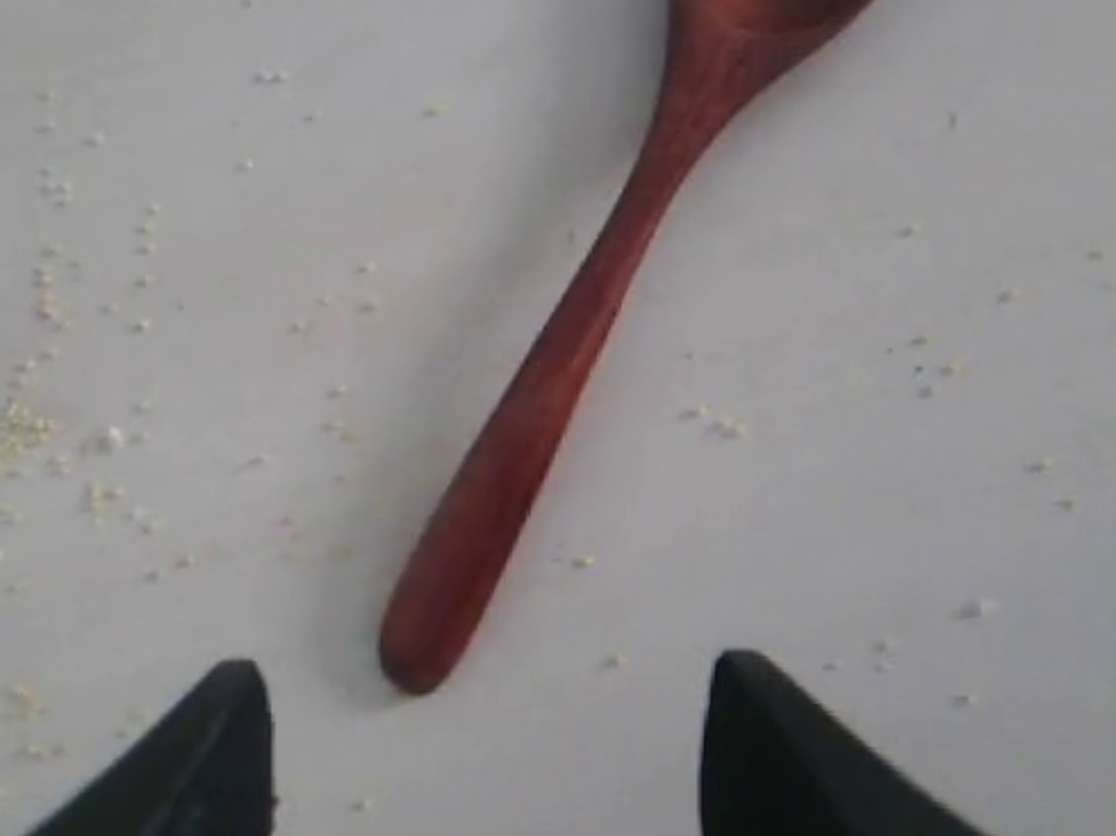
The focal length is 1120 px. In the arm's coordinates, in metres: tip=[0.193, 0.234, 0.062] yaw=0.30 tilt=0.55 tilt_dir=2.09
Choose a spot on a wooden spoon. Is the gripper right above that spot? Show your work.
Wooden spoon: pixel (759, 5)
Where the gripper would land: (533, 701)
Offset right in the picture: about 0.041 m
Offset up in the picture: about 0.126 m
Picture right, in the arm's axes = (cos(yaw), sin(yaw)) = (cos(0.30), sin(0.30)) = (0.955, 0.296)
Picture up, in the arm's axes = (-sin(yaw), cos(yaw)) = (-0.296, 0.955)
Move = offset right * picture right + offset up * picture up = 0.041 * (0.955, 0.296) + 0.126 * (-0.296, 0.955) = (0.002, 0.132) m
Target = tip + move = (0.193, 0.234) + (0.002, 0.132) = (0.195, 0.366) m
Length of the move = sqrt(0.002^2 + 0.132^2) = 0.132 m
Lined up (within 0.02 m)? 0.132 >= 0.02, so no
